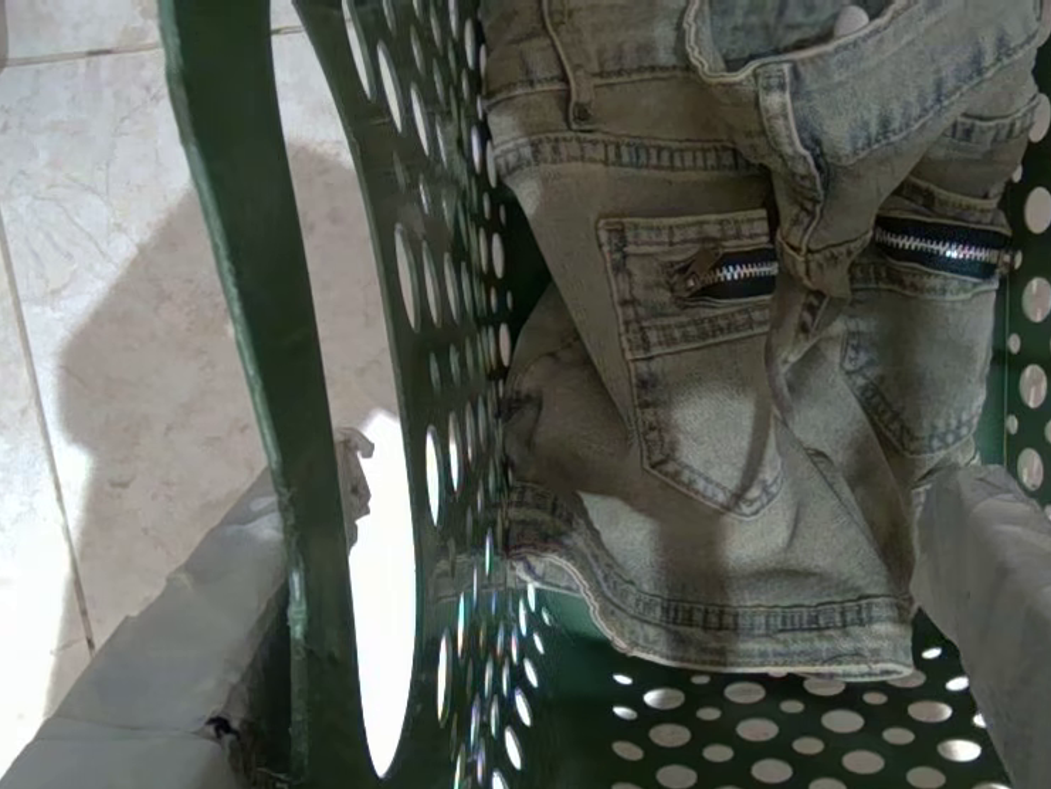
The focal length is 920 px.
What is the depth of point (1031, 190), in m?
0.361
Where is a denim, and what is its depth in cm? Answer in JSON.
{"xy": [715, 168], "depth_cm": 31.8}
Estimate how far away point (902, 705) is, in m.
0.343
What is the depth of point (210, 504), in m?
0.453
